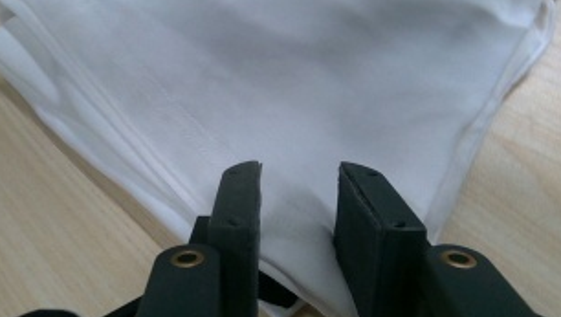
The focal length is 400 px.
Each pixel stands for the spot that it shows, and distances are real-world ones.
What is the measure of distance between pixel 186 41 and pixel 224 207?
11.5cm

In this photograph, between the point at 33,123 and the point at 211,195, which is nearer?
the point at 211,195

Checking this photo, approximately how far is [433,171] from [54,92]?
0.144m

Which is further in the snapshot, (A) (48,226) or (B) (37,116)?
(B) (37,116)

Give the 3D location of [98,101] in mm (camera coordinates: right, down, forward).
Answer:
(-67, -21, 144)

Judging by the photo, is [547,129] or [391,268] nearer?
[391,268]

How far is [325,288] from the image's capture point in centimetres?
9.2

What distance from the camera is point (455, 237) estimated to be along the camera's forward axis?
0.124m

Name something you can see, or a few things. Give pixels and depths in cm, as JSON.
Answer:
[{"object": "cloth", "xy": [277, 66], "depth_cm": 16.7}]

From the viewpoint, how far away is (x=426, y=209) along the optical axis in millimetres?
115

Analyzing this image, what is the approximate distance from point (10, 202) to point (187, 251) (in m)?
0.100

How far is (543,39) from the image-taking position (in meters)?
0.181

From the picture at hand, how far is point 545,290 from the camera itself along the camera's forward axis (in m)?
0.117

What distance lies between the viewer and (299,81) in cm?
16.4

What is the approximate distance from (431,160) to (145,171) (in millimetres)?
91

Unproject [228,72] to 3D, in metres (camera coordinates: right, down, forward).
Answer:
(-0.022, -0.036, 0.165)

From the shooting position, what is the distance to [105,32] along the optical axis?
0.165 m

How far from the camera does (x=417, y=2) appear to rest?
0.184m
